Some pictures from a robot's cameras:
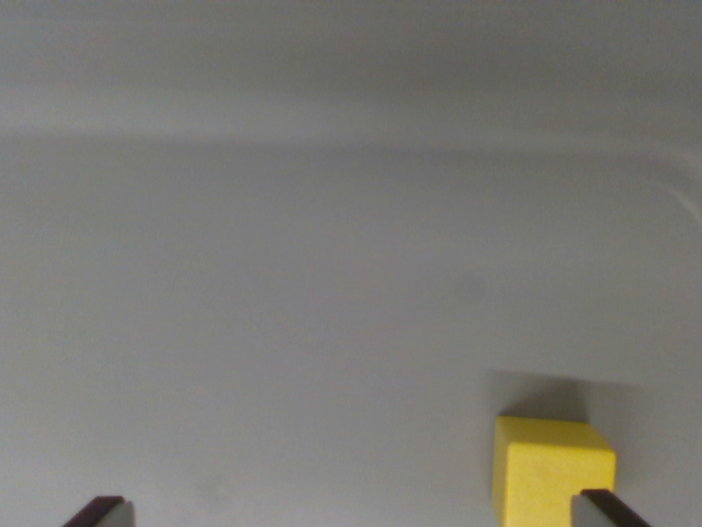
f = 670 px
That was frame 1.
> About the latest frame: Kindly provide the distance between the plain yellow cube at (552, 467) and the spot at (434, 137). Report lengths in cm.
Approximately 15.9 cm.
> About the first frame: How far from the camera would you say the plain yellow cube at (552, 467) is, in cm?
Approximately 28.2 cm.
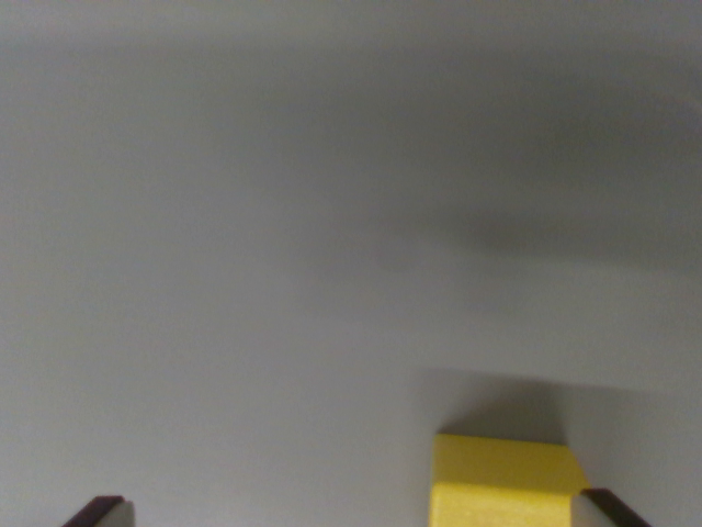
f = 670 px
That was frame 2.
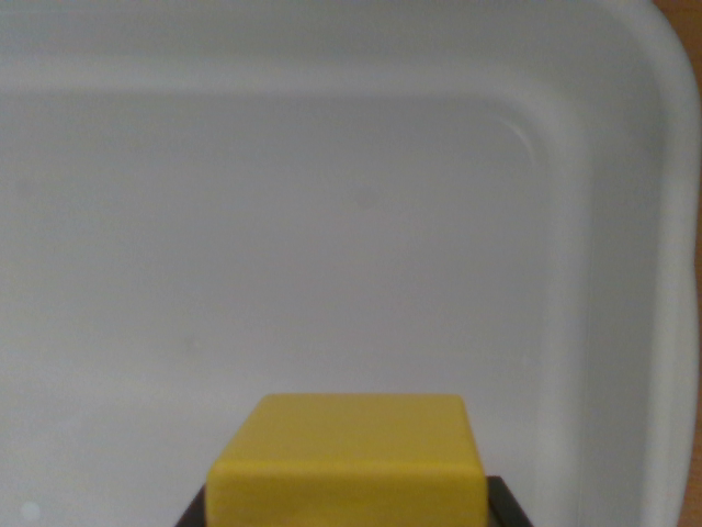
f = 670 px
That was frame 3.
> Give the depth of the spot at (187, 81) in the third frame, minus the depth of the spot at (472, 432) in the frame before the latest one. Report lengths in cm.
22.9 cm.
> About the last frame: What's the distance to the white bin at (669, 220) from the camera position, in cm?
Approximately 41.1 cm.
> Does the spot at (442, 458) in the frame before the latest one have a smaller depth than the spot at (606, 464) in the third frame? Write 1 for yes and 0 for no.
1
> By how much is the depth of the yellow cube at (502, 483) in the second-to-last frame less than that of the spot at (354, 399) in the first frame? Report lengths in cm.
14.8 cm.
